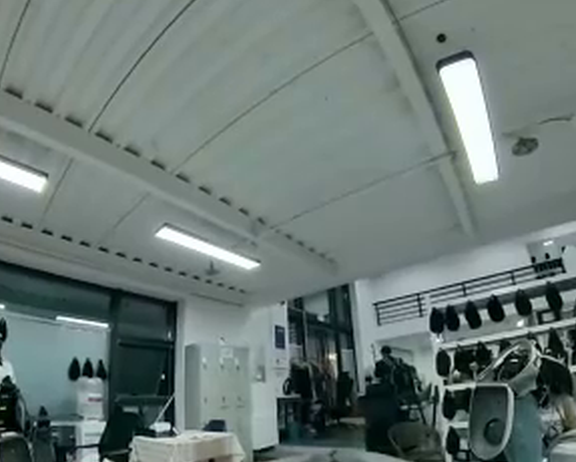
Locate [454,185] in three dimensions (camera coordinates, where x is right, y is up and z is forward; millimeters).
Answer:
(1416, 445, 2440)

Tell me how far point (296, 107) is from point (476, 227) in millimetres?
2647

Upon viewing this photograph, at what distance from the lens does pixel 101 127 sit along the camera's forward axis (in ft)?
6.808

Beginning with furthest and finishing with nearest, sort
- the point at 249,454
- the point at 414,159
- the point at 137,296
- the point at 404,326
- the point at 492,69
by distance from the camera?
1. the point at 404,326
2. the point at 137,296
3. the point at 249,454
4. the point at 414,159
5. the point at 492,69

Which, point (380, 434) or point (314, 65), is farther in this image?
point (380, 434)

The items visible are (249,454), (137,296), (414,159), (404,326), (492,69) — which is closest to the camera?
(492,69)

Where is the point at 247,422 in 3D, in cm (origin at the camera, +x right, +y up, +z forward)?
(-62.5, -261.3, 364.8)

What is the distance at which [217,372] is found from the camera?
3702 mm

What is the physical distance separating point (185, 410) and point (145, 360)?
2.957 feet

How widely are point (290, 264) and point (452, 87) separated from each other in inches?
123.02

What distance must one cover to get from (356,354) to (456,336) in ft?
9.277

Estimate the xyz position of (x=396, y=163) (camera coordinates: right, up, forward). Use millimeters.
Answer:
(885, 587, 2479)

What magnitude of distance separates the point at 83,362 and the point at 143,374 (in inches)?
32.16

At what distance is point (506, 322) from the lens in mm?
2315

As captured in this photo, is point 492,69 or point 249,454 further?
point 249,454

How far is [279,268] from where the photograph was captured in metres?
4.315

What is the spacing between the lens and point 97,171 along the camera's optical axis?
2.464 metres

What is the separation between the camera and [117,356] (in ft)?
11.514

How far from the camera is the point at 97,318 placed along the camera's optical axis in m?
3.576

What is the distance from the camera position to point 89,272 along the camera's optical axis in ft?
11.438

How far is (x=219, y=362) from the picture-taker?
3786 mm

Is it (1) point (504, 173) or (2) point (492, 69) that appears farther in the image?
(1) point (504, 173)

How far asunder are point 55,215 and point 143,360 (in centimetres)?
215.9
